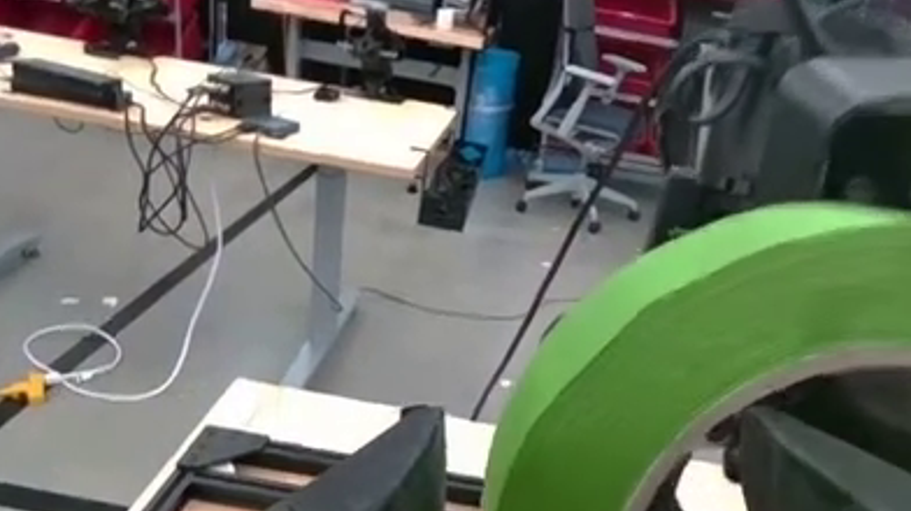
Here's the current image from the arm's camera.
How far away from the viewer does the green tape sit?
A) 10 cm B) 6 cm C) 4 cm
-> A
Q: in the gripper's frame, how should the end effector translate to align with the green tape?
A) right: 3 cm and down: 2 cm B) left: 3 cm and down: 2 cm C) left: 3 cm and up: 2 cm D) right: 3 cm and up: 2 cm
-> D
